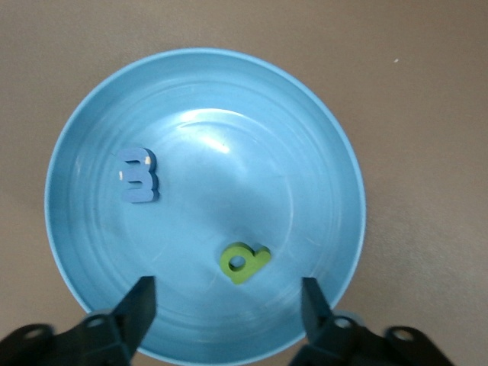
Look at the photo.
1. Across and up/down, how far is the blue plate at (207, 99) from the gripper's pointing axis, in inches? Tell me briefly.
You'd move 0.6 inches left and 4.5 inches up.
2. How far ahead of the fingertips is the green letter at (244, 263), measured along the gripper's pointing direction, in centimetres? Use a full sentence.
The forward distance from the fingertips along the gripper's pointing direction to the green letter at (244, 263) is 3.7 centimetres.
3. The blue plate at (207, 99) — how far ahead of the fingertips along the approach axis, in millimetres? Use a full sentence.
Along the gripper's pointing direction, the blue plate at (207, 99) lies ahead of the fingertips by 37 millimetres.
